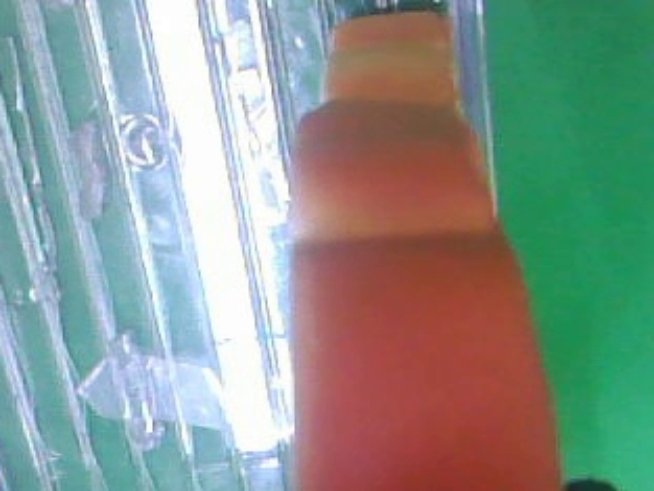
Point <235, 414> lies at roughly 8.7 inches from the camera.
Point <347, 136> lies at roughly 4.4 inches from the camera.
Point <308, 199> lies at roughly 4.1 inches from the camera.
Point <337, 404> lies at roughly 3.4 inches from the camera.
